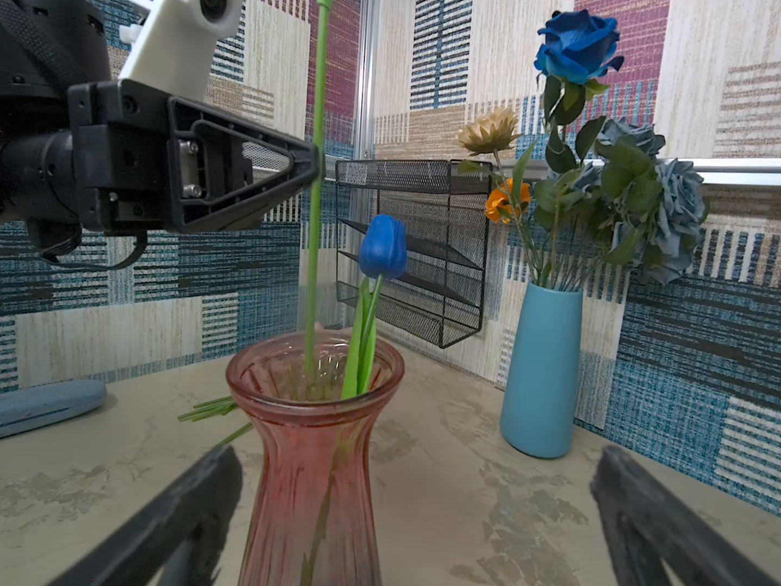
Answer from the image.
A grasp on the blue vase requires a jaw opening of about 8.8 cm.
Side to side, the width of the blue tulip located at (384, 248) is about 3.2 cm.
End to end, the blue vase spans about 21.1 cm.
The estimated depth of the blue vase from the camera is 49.0 cm.
